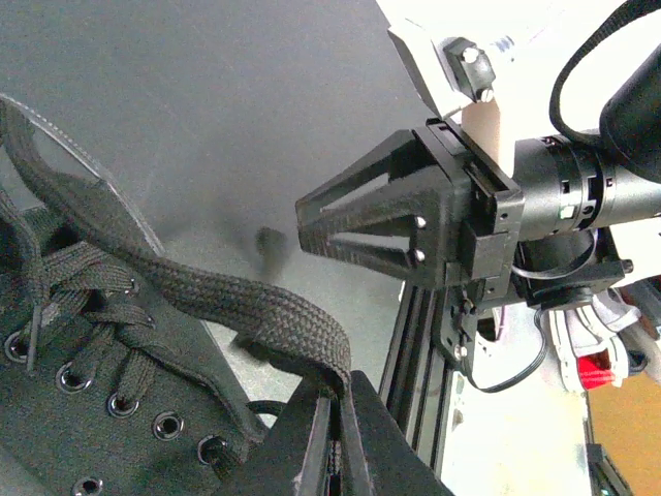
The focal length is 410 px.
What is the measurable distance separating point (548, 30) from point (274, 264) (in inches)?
19.46

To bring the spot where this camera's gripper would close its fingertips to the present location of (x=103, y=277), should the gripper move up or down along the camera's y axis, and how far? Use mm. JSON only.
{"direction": "up", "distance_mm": 24}

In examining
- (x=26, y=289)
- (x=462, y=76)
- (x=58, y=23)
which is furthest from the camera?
(x=58, y=23)

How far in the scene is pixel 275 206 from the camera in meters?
0.274

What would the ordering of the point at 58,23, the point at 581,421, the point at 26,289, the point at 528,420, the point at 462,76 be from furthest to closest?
the point at 581,421 → the point at 528,420 → the point at 58,23 → the point at 462,76 → the point at 26,289

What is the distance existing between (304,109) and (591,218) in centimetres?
22.0

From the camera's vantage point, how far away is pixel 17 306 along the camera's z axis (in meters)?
0.118

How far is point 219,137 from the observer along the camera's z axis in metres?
0.252

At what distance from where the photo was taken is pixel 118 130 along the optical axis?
0.202 meters

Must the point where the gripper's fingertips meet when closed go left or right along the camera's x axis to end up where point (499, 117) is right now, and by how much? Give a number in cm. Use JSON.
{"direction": "right", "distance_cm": 7.4}

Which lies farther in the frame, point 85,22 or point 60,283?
point 85,22

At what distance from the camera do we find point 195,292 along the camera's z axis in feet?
0.285

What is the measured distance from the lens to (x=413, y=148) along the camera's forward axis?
8.83 inches

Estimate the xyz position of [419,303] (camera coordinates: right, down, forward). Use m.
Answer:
(0.084, 0.049, 0.386)

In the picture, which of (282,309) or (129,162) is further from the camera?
(129,162)

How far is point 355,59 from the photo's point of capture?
42.1 cm

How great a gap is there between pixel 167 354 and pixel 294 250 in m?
0.146

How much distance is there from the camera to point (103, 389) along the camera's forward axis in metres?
0.128

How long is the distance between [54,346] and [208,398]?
52 millimetres

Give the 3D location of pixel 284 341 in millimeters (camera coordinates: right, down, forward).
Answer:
(-9, 18, 82)

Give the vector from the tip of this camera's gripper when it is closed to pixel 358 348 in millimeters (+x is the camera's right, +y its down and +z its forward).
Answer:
(20, 39, 206)

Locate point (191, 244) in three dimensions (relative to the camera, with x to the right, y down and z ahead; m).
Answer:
(-0.075, -0.004, 0.218)

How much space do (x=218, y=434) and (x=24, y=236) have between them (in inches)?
3.54

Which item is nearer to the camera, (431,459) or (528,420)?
(431,459)

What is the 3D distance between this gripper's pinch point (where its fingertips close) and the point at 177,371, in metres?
0.070

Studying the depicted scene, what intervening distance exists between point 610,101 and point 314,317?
0.193 metres

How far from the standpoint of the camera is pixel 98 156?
0.192m
